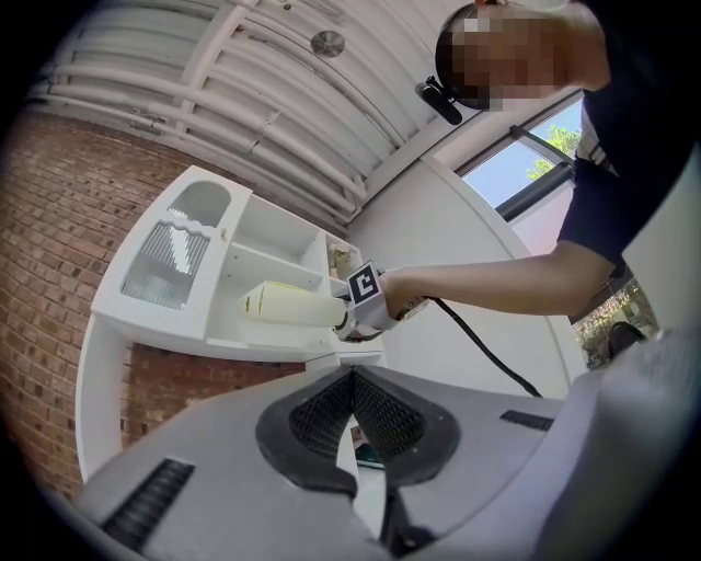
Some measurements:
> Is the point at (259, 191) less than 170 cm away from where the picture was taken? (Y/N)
Y.
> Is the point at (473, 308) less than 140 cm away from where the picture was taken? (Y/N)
Y.
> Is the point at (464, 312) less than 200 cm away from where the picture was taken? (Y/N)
Y.
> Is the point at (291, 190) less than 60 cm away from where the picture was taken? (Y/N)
N.
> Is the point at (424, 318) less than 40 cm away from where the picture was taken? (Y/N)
N.
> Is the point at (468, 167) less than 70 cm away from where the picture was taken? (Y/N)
N.
